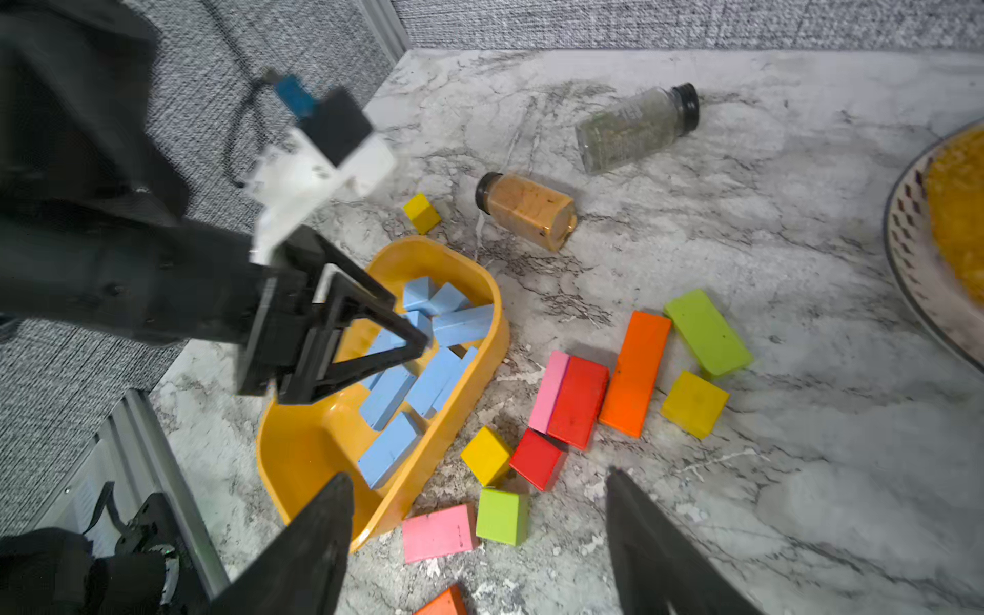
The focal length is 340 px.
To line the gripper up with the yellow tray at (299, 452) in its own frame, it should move 7.1 inches to the left and 7.5 inches down.
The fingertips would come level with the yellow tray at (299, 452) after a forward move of 6.9 inches.
